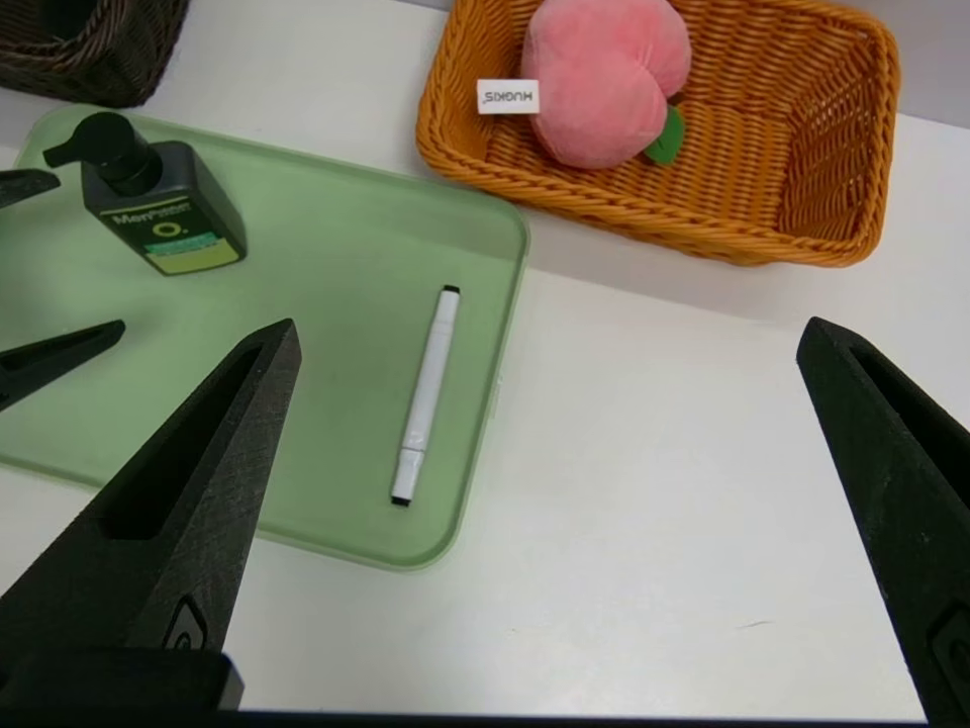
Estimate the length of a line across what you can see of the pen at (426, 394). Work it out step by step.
True size ≈ 15.2 cm
Endpoints: (399, 505), (453, 286)
Size in pixels = √((453 − 399)² + (505 − 286)²) = 226 px
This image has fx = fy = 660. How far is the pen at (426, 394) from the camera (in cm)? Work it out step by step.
Distance = focal length × true size / size in pixels = 660 × 15.2 / 226 = 44.4 cm
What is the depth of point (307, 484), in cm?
43.0
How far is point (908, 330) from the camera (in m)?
0.478
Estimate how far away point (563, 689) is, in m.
0.401
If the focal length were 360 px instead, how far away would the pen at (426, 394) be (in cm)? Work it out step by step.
Distance = focal length × true size / size in pixels = 360 × 15.2 / 226 = 24.2 cm
